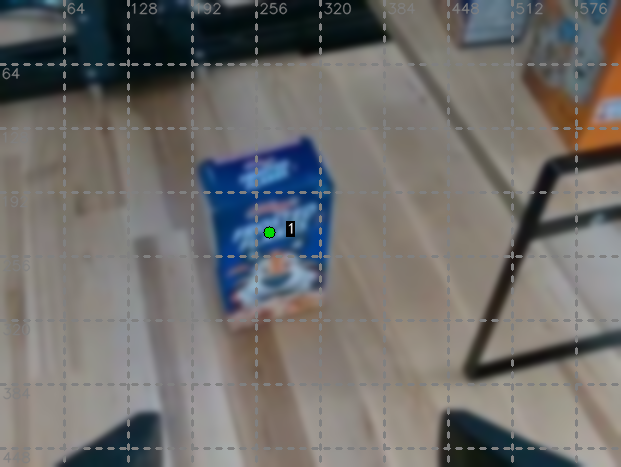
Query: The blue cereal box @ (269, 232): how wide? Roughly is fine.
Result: 75 mm
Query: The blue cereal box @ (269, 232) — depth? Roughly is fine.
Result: 383 mm
